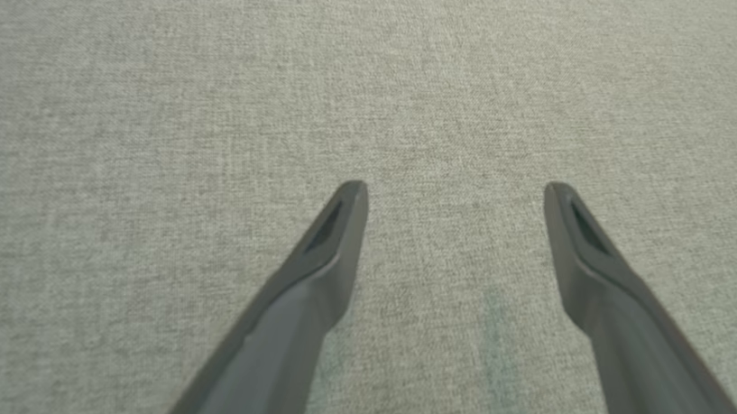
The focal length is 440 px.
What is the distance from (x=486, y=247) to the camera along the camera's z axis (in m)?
0.136

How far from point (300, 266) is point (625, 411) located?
58 mm

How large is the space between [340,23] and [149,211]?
98 millimetres

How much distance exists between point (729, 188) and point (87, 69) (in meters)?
0.240

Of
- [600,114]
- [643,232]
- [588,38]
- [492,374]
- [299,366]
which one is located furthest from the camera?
[588,38]

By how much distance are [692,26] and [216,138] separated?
25.2cm

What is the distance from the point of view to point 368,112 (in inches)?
6.06

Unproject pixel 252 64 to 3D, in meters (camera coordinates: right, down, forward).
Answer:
(-0.040, -0.050, 0.157)

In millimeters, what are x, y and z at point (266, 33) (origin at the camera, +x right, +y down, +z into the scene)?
(-37, -65, 166)

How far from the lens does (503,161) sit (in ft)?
0.494

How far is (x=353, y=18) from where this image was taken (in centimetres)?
17.6

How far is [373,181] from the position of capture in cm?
14.2

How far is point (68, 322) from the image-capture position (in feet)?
0.383

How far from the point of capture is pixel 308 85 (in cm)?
15.6

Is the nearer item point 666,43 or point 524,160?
point 524,160

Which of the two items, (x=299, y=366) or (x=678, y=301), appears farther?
(x=678, y=301)

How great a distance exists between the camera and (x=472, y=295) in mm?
129

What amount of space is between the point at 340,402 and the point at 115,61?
0.419 feet

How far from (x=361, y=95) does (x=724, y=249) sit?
0.147 metres

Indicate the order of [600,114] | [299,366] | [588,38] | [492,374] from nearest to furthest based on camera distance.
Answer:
[299,366]
[492,374]
[600,114]
[588,38]

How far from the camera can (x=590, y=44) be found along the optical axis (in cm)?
18.9

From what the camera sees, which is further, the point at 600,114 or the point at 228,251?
the point at 600,114

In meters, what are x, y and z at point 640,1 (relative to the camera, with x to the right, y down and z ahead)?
(0.153, -0.117, 0.219)
